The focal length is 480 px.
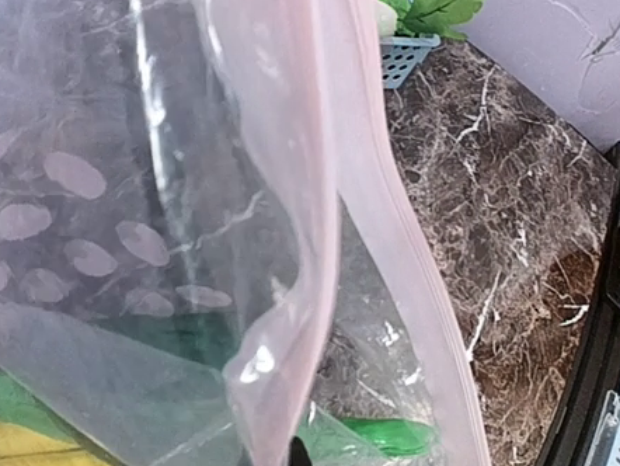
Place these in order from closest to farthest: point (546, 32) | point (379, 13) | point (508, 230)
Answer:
point (379, 13)
point (508, 230)
point (546, 32)

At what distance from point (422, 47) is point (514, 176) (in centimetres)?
18.1

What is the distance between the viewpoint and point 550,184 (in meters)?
0.522

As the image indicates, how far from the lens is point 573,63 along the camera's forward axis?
614 millimetres

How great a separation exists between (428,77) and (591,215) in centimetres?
26.2

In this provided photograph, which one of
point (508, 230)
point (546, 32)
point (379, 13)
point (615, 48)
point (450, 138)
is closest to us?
point (379, 13)

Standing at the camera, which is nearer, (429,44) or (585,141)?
(429,44)

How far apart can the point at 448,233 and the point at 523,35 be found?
400 millimetres

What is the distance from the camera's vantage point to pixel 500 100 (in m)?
0.571

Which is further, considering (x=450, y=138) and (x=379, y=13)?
(x=450, y=138)

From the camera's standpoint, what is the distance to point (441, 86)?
54.1cm

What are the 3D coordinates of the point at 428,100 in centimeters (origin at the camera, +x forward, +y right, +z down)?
(51.9, 13.6, -14.7)

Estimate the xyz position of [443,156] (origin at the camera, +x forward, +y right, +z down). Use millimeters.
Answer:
(483, 140, -77)

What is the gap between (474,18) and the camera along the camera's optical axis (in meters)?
0.659

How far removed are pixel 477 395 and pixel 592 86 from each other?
20.25 inches

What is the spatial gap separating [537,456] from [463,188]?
266mm

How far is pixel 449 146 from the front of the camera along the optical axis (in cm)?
49.3

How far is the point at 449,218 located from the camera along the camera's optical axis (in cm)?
44.5

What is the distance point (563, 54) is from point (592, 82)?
62mm

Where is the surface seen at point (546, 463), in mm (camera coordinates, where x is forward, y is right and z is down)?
(355, 209, 202)

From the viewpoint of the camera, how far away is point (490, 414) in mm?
363

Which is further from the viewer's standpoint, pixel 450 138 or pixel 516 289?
pixel 450 138

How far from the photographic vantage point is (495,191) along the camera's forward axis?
48.4 centimetres
